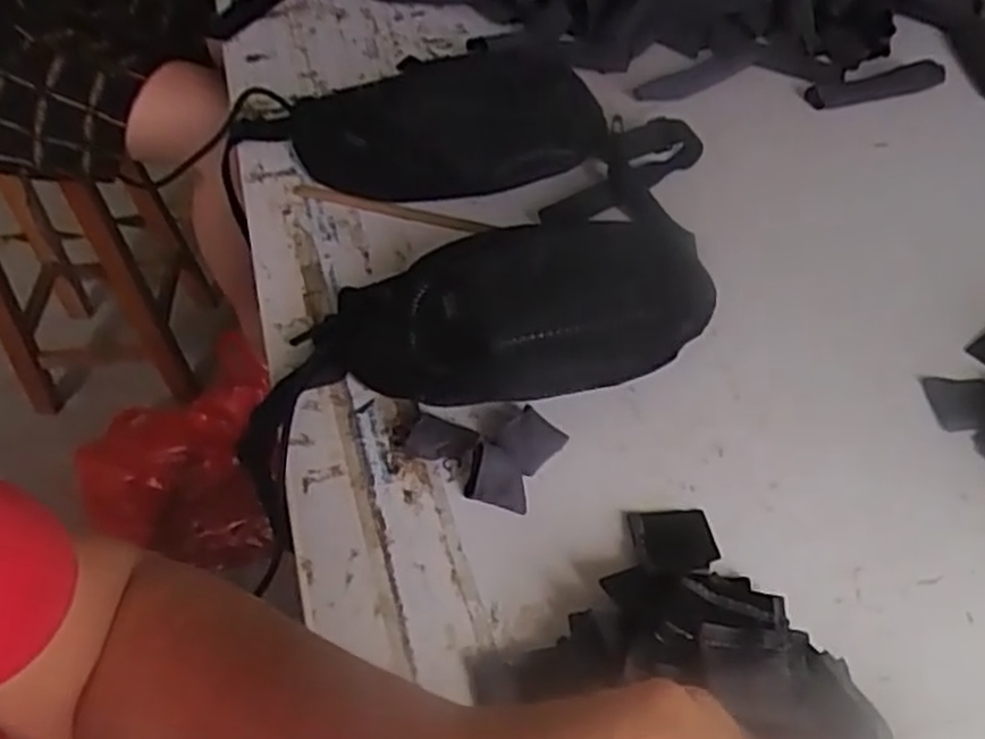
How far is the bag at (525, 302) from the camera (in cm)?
59.2
